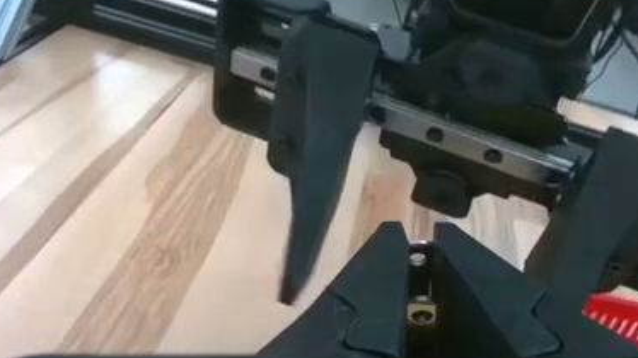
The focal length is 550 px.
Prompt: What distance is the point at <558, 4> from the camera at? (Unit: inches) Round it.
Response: approx. 6in

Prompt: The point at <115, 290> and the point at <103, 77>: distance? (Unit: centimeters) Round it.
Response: approx. 24cm

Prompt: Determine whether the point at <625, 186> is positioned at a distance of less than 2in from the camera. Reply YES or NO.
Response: NO

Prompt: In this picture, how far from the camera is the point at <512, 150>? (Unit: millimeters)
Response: approx. 177mm

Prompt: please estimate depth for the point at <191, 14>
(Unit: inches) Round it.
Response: approx. 23in

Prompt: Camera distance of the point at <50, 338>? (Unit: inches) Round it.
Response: approx. 12in

